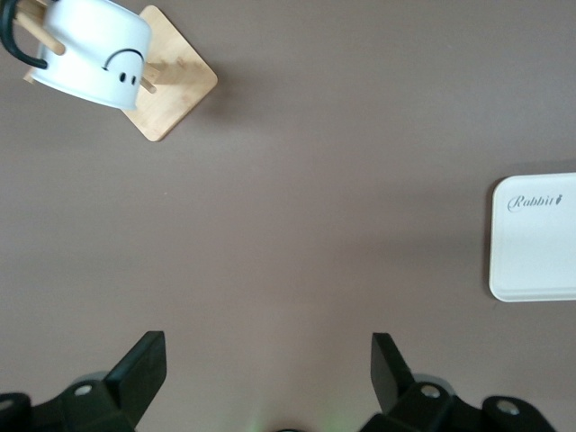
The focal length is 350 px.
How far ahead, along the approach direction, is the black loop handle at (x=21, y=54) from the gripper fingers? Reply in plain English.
16.6 cm forward.
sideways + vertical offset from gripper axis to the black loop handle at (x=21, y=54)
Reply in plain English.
Move the gripper 23.3 cm left and 19.8 cm up.
